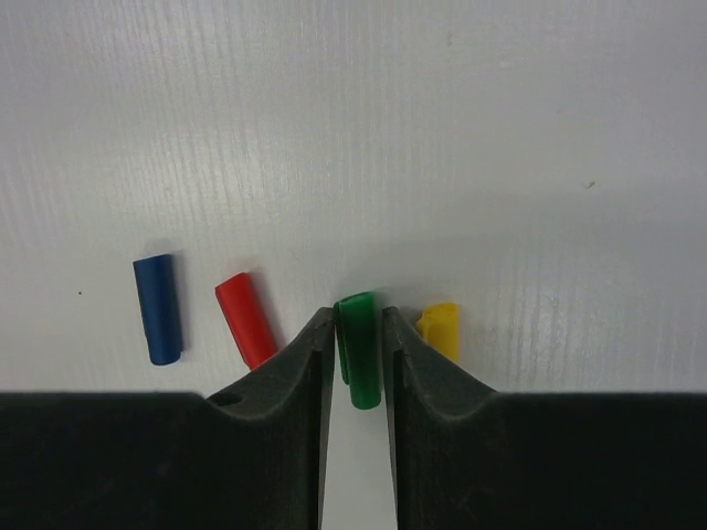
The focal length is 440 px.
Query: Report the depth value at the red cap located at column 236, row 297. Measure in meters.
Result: 0.148 m
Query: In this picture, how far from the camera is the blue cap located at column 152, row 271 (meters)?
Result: 0.151 m
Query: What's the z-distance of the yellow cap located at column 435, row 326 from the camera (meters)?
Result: 0.142 m
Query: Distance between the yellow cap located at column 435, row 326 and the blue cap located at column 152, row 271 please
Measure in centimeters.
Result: 9.9 cm
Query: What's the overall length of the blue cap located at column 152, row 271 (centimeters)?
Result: 4.0 cm
